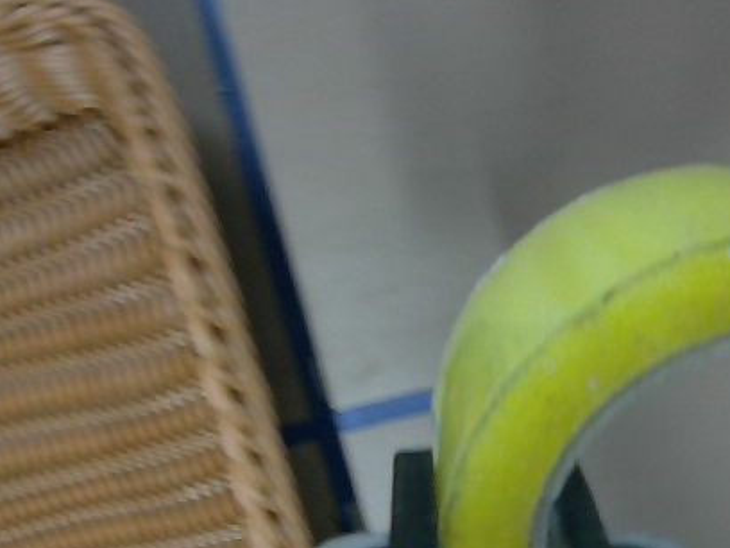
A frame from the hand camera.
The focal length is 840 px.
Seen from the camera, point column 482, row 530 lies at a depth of 0.123 m.
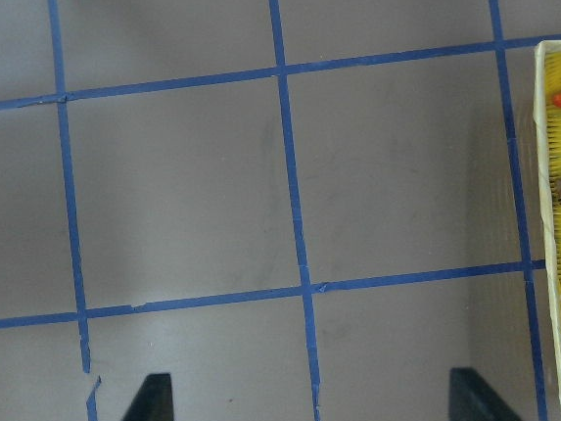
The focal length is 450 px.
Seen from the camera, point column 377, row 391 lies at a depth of 0.476 m.
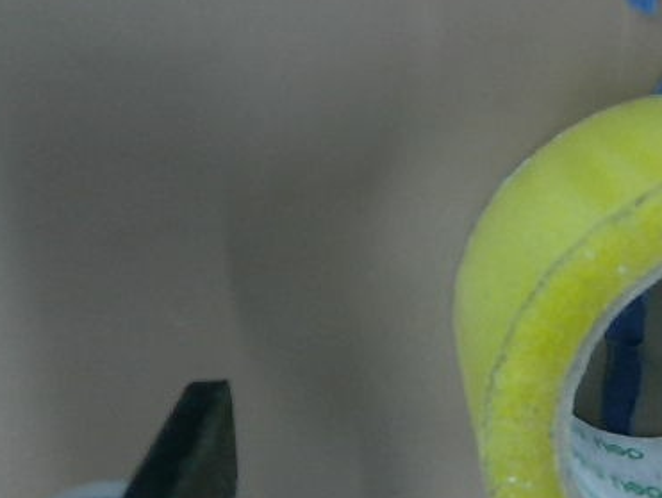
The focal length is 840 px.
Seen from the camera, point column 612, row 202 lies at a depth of 0.152 m.
